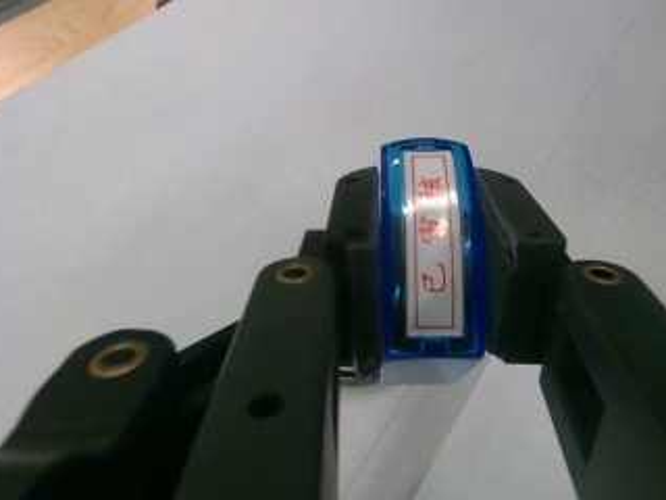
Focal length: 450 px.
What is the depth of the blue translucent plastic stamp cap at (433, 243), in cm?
11.0
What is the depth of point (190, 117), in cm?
27.8
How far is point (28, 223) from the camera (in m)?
0.232
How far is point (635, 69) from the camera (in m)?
0.334
